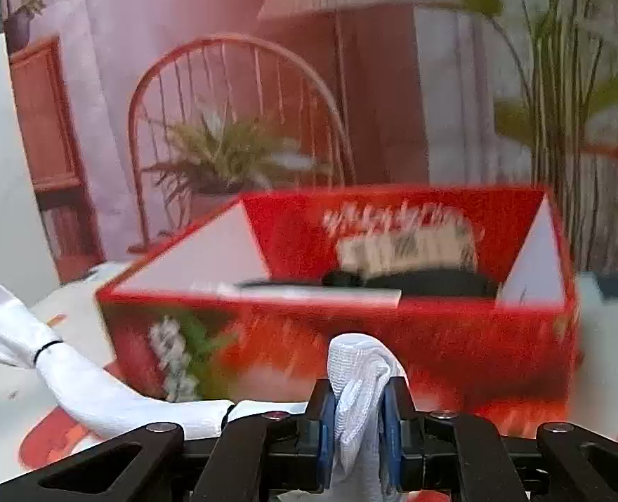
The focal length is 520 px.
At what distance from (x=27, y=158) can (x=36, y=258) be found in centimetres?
30.1

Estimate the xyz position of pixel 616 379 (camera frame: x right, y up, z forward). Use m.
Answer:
(0.242, -0.101, 0.356)

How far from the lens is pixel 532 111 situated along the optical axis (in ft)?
2.016

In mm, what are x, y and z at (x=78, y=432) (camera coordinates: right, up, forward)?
(-205, -156, 409)

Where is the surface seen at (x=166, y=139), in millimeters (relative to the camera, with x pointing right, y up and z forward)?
(-244, 190, 861)

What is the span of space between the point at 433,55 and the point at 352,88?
4.81 inches

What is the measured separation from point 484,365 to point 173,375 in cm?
20.7

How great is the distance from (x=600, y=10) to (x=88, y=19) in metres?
0.833

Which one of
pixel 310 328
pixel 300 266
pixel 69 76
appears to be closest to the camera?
pixel 310 328

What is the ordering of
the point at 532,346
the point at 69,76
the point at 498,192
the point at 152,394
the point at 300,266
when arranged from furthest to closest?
1. the point at 69,76
2. the point at 300,266
3. the point at 498,192
4. the point at 152,394
5. the point at 532,346

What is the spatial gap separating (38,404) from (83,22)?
705 mm

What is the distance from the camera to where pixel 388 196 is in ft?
1.575

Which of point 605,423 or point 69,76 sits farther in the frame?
point 69,76

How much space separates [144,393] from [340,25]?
0.538 meters

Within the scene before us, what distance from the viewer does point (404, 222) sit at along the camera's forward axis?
482 mm

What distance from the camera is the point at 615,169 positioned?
0.589m

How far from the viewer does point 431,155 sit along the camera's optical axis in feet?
2.279

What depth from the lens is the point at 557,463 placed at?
2.88 inches

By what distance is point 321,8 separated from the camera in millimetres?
674

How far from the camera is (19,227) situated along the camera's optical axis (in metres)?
1.208

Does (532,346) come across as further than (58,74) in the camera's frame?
No

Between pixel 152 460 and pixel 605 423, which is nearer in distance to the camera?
pixel 152 460

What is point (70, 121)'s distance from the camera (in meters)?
0.940
